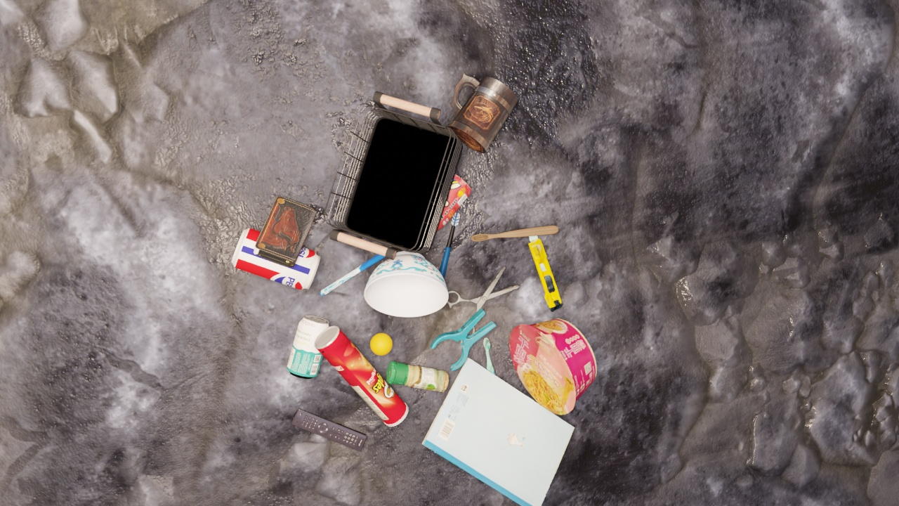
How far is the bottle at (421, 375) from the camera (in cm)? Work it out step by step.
Opposite edges: (386, 371), (449, 382)
Actual size ≈ 11.7 cm
Apparent size = √((449 - 386)² + (382 - 371)²) = 64 px
Focal length ≈ 640 px
Depth = focal length × actual size / apparent size = 640 × 11.7 / 64 = 117.0 cm
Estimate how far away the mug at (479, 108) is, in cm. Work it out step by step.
Opposite edges: (498, 80), (460, 140)
Actual size ≈ 12.5 cm
Apparent size = √((498 - 460)² + (140 - 80)²) = 71 px
Depth = focal length × actual size / apparent size = 640 × 12.5 / 71 = 112.7 cm
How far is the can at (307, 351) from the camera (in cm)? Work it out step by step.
Opposite edges: (317, 316), (299, 377)
Actual size ≈ 10.9 cm
Apparent size = √((317 - 299)² + (377 - 316)²) = 64 px
Depth = focal length × actual size / apparent size = 640 × 10.9 / 64 = 109.0 cm
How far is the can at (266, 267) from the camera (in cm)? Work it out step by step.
Opposite edges: (236, 245), (316, 273)
Actual size ≈ 14.2 cm
Apparent size = √((316 - 236)² + (273 - 245)²) = 85 px
Depth = focal length × actual size / apparent size = 640 × 14.2 / 85 = 106.9 cm
